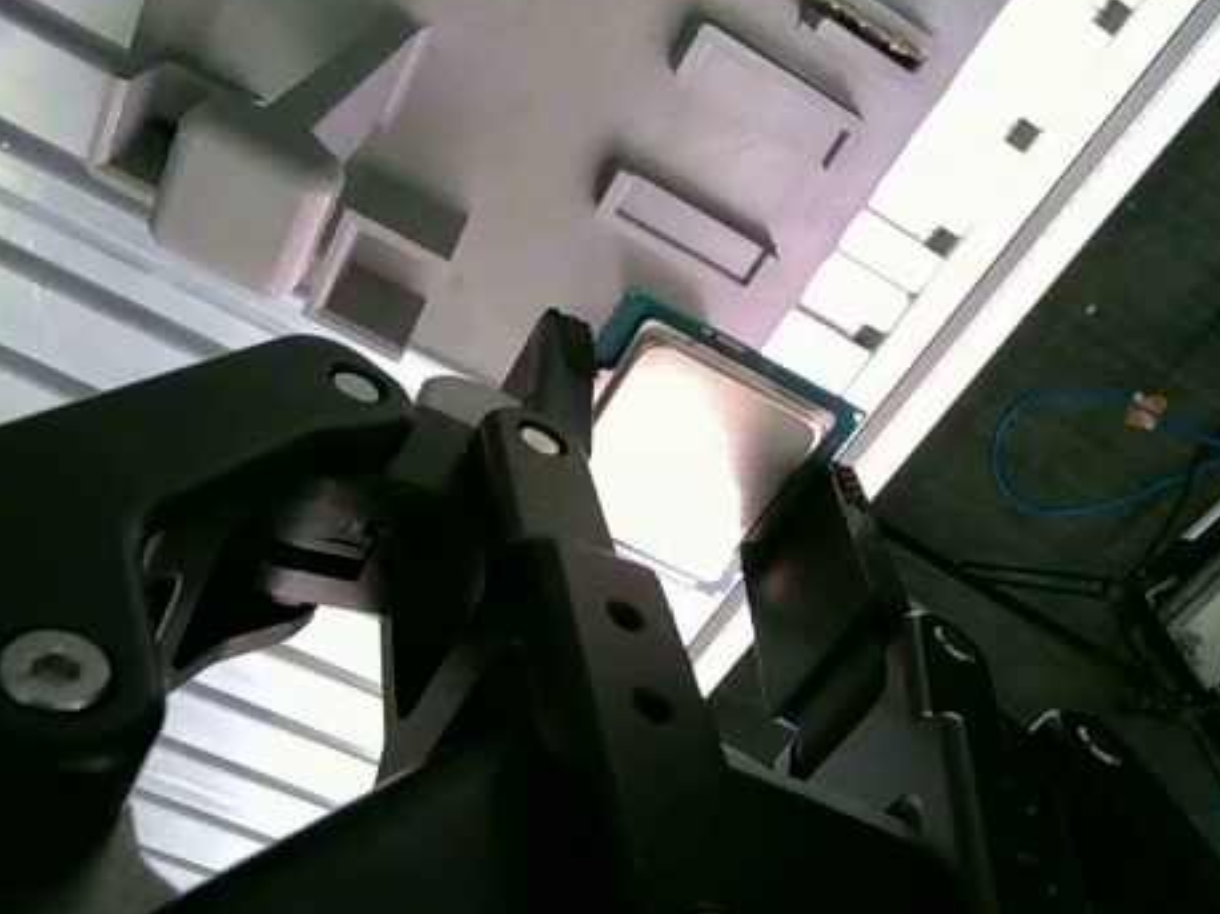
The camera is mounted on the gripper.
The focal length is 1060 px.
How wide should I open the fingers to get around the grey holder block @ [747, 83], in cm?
1.9 cm.

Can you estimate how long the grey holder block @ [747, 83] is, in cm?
5.7 cm.

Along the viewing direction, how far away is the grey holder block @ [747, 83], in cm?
30.6 cm.

